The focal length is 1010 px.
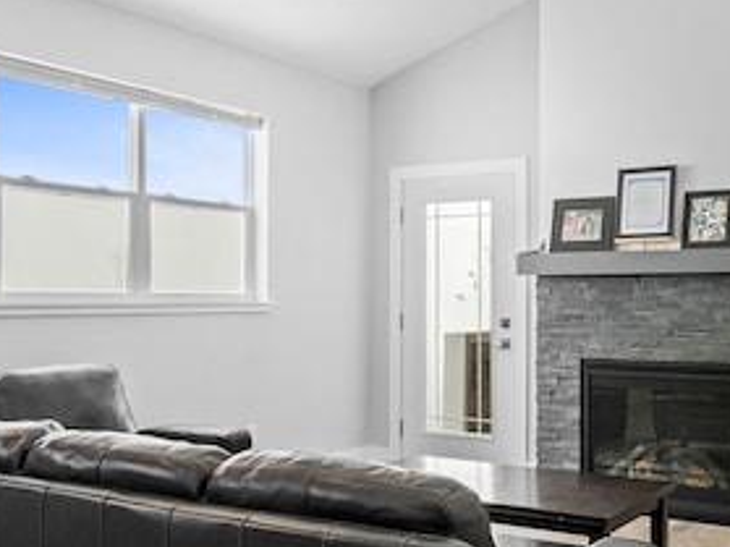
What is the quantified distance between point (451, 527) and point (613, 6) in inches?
166

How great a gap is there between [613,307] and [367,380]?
219 centimetres

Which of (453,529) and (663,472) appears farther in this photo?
(663,472)

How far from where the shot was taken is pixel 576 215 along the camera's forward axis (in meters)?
5.36

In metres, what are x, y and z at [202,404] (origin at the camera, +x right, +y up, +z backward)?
(-0.89, -0.74, -5.73)

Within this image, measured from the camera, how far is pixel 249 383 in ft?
19.8

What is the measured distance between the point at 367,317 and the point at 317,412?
774mm

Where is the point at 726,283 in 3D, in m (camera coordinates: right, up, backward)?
(1.80, -0.05, -4.86)

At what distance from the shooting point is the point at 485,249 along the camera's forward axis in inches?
252

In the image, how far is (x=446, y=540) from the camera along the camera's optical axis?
1.69 meters

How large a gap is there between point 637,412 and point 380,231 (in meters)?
2.38

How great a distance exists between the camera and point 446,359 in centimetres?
655

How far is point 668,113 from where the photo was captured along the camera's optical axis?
202 inches

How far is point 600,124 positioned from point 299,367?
2415 millimetres

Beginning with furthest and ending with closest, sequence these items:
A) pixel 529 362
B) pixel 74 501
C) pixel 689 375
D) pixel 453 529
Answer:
1. pixel 529 362
2. pixel 689 375
3. pixel 74 501
4. pixel 453 529

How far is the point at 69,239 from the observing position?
518 centimetres

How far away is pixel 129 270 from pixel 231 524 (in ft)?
12.3

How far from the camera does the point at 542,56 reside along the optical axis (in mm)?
5599

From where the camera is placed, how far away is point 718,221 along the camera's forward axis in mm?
4887

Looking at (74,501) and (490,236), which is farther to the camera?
(490,236)

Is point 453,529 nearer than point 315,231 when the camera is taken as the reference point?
Yes

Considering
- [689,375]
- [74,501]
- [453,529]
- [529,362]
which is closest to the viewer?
[453,529]

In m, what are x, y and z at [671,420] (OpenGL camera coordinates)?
(1.60, -0.76, -5.09)
